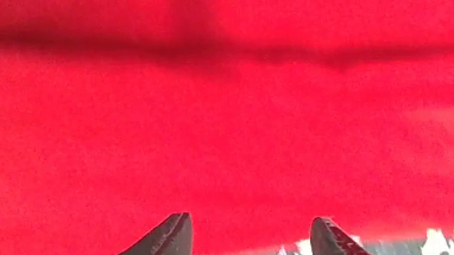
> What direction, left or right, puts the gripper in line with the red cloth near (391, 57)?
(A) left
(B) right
(B) right
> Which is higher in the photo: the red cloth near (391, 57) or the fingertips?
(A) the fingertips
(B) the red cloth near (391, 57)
(B) the red cloth near (391, 57)
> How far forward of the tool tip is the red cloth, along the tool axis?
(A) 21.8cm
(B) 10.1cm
(B) 10.1cm
